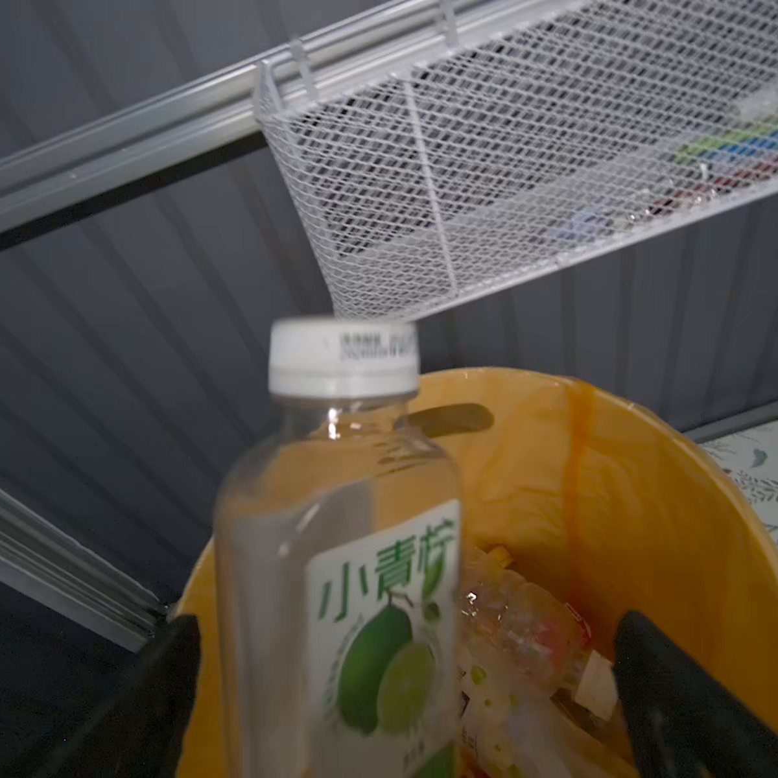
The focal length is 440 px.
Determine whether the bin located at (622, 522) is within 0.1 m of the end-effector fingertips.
no
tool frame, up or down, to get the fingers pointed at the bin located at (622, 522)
down
